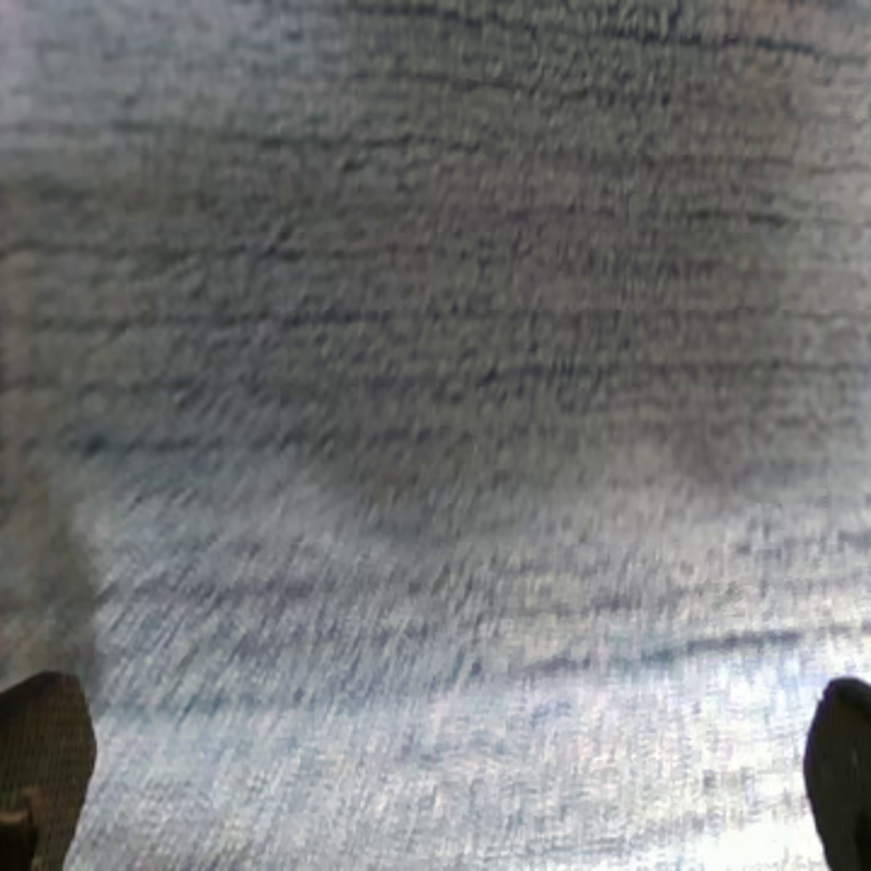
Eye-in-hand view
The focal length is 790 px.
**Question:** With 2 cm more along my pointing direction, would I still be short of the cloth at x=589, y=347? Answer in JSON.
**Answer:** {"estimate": true}

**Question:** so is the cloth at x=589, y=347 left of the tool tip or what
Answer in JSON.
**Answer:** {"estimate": false}

